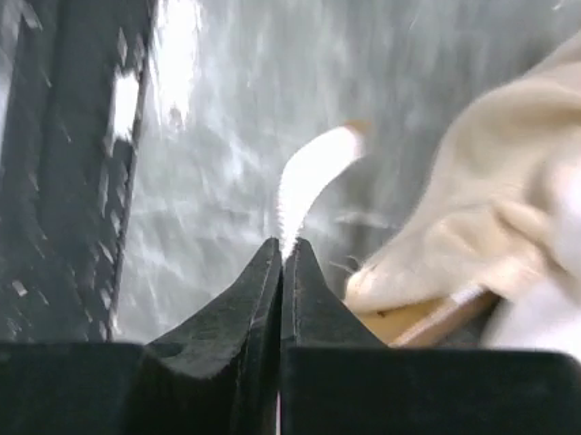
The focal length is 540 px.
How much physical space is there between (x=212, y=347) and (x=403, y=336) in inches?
3.79

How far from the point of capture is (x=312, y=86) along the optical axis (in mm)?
265

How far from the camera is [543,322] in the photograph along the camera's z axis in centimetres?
13.9

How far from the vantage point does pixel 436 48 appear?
26.6 centimetres

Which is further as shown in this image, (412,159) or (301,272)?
(412,159)

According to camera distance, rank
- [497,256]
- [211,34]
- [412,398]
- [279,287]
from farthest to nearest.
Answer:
[211,34] → [497,256] → [279,287] → [412,398]

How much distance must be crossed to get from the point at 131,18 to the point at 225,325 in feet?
0.708

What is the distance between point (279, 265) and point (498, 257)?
0.073 m

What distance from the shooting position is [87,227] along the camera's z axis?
10.46 inches

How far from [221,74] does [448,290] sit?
0.160m

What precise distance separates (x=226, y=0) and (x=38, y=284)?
0.549 ft

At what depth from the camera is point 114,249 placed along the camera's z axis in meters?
0.267

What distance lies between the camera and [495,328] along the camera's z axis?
6.02 inches

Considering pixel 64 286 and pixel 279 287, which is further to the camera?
pixel 64 286

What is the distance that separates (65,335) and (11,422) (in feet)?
0.849

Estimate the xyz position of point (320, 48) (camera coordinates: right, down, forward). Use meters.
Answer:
(0.015, -0.085, 0.264)

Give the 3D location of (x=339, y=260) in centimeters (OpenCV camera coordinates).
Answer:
(2.5, 2.1, 27.2)

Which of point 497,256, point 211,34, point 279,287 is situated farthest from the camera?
point 211,34

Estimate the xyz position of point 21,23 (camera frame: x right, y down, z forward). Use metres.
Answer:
(-0.130, -0.094, 0.255)

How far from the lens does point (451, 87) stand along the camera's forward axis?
0.267m

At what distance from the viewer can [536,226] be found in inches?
6.00

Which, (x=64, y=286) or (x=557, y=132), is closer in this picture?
(x=557, y=132)

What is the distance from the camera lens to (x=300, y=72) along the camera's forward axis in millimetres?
264
